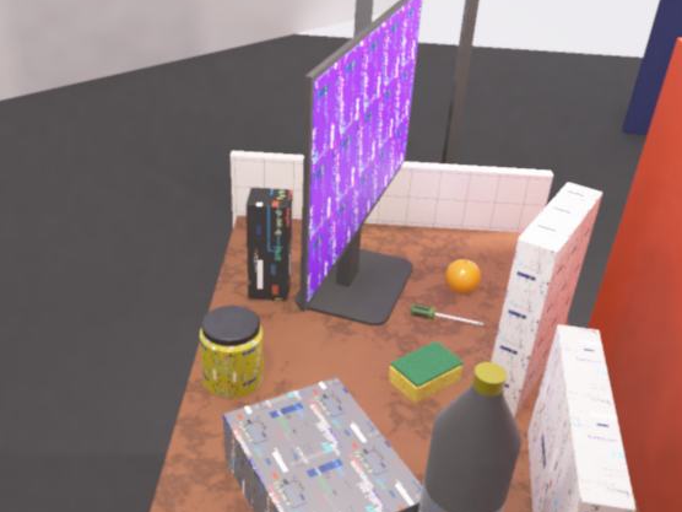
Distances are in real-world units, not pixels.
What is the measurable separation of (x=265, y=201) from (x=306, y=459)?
18.63 inches

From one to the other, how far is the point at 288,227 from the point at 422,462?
44.2 centimetres

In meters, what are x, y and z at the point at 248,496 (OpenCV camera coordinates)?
(-0.116, 0.302, 0.907)

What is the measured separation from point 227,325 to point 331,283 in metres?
0.326

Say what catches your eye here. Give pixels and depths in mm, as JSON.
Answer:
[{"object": "screwdriver", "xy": [431, 313], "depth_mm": 1252}, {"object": "jar", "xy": [231, 351], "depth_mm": 1020}, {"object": "box", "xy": [542, 287], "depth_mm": 949}, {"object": "sponge", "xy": [425, 371], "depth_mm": 1090}]

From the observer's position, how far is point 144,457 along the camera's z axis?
193.4cm

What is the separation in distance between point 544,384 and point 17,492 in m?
1.432

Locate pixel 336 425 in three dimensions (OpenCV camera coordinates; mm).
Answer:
(-6, 215, 920)

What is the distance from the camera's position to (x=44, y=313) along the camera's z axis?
95.96 inches

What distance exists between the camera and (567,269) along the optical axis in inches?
40.34

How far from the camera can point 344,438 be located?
2.955 ft

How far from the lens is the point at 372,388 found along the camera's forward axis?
3.632 feet

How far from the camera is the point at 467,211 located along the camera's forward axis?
1.532m

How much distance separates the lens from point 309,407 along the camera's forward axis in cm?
94.6

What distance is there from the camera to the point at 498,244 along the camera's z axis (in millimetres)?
1492
